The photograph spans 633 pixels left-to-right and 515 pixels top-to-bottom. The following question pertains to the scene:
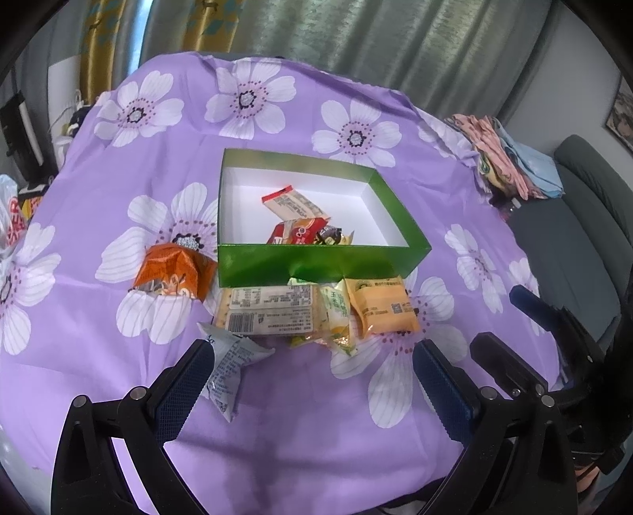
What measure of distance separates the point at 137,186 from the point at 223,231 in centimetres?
17.2

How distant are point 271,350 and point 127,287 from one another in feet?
0.587

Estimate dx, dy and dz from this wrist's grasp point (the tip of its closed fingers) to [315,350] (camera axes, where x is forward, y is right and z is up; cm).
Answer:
(11.3, 0.1, -4.7)

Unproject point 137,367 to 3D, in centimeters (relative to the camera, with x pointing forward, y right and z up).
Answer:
(17.0, -16.4, -9.0)

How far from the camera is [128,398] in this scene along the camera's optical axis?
5.6cm

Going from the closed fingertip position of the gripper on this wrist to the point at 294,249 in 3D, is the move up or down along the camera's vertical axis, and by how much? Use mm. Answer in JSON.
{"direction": "up", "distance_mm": 55}

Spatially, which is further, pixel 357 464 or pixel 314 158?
pixel 314 158

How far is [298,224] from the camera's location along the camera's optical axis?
28.8 cm

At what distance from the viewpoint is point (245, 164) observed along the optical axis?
0.340 meters

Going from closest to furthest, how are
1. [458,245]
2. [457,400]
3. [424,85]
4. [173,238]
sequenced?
[457,400], [173,238], [458,245], [424,85]

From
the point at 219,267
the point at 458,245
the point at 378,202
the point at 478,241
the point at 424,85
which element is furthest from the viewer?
the point at 424,85

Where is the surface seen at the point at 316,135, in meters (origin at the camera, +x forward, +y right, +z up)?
(0.544, 0.005, 0.338)

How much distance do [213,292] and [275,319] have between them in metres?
0.085

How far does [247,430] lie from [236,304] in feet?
0.397

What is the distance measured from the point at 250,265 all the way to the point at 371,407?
0.190m

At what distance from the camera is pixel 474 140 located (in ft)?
1.938

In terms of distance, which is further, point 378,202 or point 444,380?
point 378,202

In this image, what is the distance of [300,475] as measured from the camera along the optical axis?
0.157 m

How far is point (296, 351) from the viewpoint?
237 millimetres

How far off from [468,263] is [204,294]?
1.621ft

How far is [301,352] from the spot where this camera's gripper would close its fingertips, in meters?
0.118

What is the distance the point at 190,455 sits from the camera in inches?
5.47

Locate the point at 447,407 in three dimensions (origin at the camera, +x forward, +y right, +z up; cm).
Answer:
(6.9, 4.8, -4.9)

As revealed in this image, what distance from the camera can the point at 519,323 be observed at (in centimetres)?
41.4

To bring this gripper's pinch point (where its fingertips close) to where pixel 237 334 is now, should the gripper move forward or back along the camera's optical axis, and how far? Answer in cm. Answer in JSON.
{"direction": "forward", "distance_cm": 8.1}

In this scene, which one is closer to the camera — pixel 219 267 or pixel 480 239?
pixel 219 267

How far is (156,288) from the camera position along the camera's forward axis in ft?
0.681
